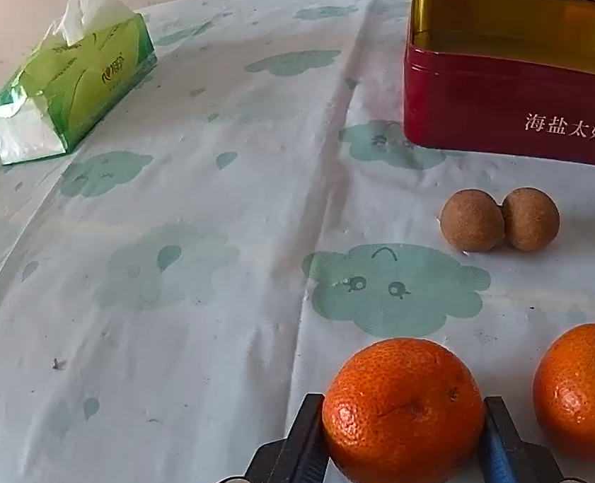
Tell me how far into the scene the spot at pixel (x=497, y=141) sits, measured from the camera. Use centimetres.
Answer: 19.4
Tell me how far into the scene the spot at pixel (x=221, y=201) sits, measured from the camera. Use centimetres.
Answer: 20.3
Tell me how far into the scene the spot at pixel (x=214, y=388) sits, measured from the camera. Use centimetres.
Answer: 13.8
Tell me how far into the scene the spot at pixel (x=262, y=467) sits, measured from the camera. Use centimetres.
Answer: 8.6
Tell me how far into the scene the spot at pixel (x=591, y=317) sits, measured from the camera. Use centimetres.
Answer: 12.8
Tell me how far into the scene the spot at pixel (x=110, y=56) sits, measured from the camera. Use centimetres.
Answer: 29.5
Range to the spot at pixel (x=414, y=22), in centimetres?
Answer: 21.9
Please compute the straight-line distance between the spot at pixel (x=262, y=467) and the spot at pixel (x=110, y=56). Use centimetres.
Answer: 31.7
